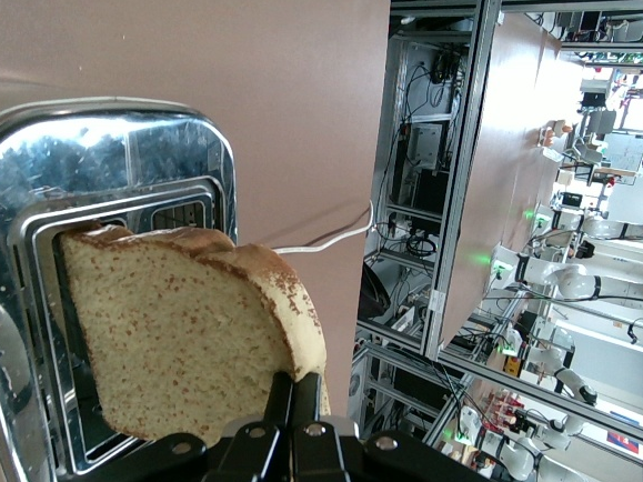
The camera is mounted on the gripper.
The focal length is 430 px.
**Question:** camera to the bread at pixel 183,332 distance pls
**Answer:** The depth of the bread at pixel 183,332 is 17.5 centimetres.

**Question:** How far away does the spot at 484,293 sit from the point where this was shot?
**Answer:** The camera sees the spot at 484,293 at a depth of 200.4 centimetres.

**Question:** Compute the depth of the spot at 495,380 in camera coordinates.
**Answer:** Looking through the camera, the spot at 495,380 is about 154.1 centimetres away.

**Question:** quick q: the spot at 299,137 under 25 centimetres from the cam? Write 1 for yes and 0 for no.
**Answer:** 0

